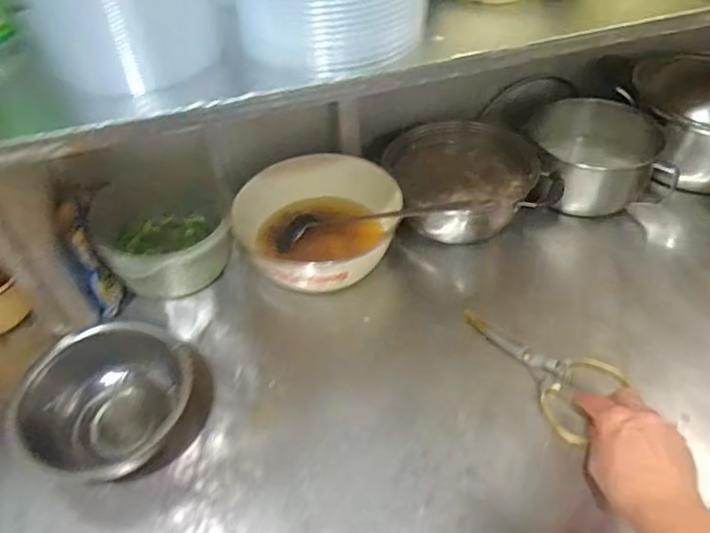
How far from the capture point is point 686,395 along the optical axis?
0.559 meters

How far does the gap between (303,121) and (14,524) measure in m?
0.555

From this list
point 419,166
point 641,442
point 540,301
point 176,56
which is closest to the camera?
point 641,442

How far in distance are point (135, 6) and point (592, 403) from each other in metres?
0.545

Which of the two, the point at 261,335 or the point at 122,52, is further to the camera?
the point at 261,335

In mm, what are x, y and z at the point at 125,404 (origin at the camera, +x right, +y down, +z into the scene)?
(-236, 142, 568)

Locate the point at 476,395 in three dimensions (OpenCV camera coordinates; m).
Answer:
(0.123, 0.130, 0.570)

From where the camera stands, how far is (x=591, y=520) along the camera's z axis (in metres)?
0.491

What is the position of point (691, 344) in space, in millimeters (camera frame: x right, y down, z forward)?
(352, 81, 595)

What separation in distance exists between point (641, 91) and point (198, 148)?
0.597 metres

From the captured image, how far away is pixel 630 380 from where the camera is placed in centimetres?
56.9

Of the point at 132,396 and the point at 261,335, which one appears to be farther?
the point at 261,335

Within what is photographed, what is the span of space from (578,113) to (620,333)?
0.316 metres

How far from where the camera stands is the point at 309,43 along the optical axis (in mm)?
491

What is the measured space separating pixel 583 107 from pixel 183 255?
549mm

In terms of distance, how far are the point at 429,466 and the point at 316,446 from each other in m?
0.109

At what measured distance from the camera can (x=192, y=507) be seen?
19.75 inches

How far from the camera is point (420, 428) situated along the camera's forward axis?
55.1 cm

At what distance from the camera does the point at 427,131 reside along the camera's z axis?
0.756 m

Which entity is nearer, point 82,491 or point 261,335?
point 82,491

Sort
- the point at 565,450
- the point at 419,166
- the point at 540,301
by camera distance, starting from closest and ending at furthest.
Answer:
the point at 565,450 < the point at 540,301 < the point at 419,166

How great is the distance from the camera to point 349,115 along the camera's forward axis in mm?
709

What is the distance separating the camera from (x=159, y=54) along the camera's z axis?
47.6 centimetres
